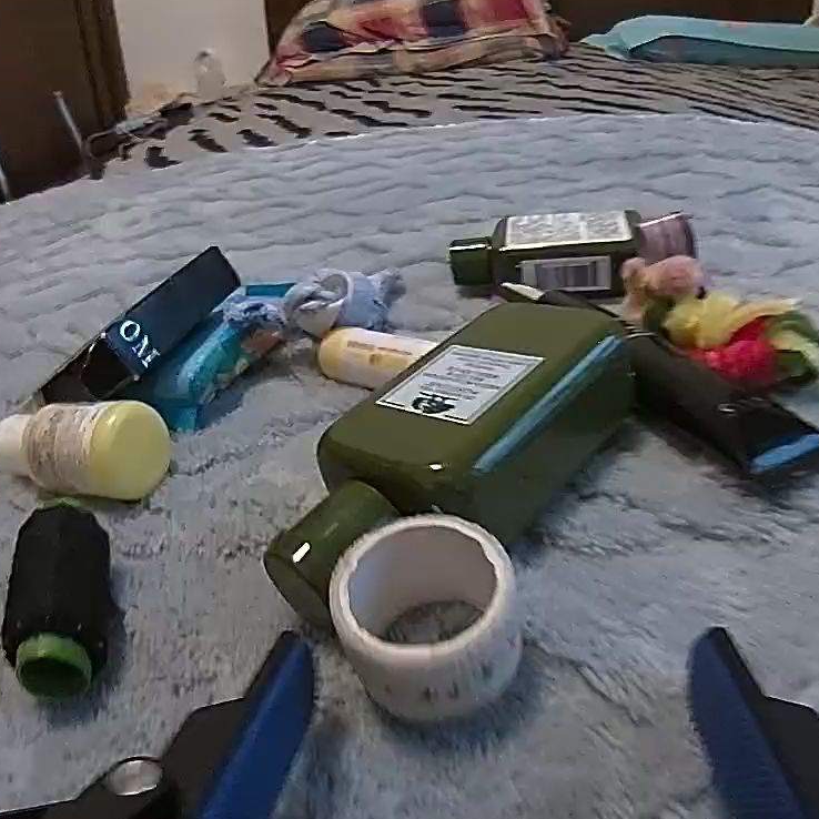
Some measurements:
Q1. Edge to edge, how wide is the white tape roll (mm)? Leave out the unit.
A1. 31

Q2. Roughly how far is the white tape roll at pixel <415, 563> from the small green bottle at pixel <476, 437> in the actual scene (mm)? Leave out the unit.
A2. 31

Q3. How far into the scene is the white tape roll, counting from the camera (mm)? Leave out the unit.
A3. 132

